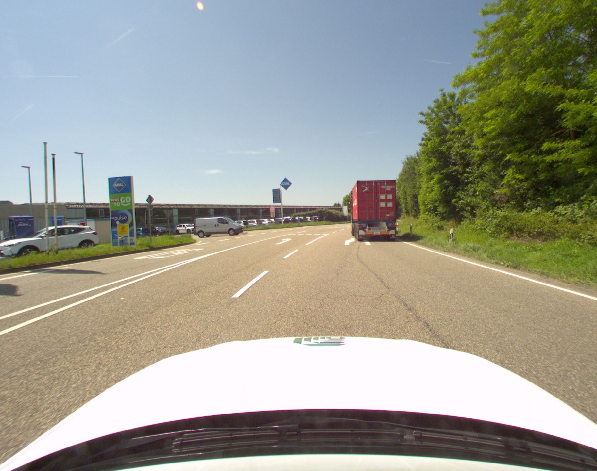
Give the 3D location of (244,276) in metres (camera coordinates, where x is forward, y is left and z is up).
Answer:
(8.59, 1.41, -1.06)

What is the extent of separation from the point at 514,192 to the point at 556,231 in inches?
152

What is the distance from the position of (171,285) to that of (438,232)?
2090 centimetres

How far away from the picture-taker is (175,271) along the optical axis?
956 centimetres

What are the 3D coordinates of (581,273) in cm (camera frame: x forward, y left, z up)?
(689, -640, -84)

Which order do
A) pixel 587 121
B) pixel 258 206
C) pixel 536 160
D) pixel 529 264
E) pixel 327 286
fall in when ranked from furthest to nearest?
pixel 258 206, pixel 536 160, pixel 587 121, pixel 529 264, pixel 327 286

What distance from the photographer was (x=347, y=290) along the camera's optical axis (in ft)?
21.7

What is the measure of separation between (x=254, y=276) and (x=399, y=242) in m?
12.6

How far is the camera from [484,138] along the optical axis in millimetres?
15324

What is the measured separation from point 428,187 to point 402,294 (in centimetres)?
2459

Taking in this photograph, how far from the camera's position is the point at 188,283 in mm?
7819

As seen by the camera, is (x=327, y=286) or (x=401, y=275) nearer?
(x=327, y=286)

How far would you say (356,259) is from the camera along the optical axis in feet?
38.6

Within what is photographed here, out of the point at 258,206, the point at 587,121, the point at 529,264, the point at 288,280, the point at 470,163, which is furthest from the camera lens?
the point at 258,206

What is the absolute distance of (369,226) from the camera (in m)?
20.3

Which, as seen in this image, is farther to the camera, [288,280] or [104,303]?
[288,280]

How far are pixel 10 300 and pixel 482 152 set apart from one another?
2045 centimetres

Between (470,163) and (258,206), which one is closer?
(470,163)

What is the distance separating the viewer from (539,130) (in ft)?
45.0

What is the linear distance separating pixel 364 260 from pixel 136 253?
10.9 meters

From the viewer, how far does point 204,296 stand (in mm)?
6384

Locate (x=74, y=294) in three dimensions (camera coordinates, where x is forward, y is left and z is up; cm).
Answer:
(680, 455, -118)

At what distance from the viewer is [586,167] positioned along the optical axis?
11.2 meters
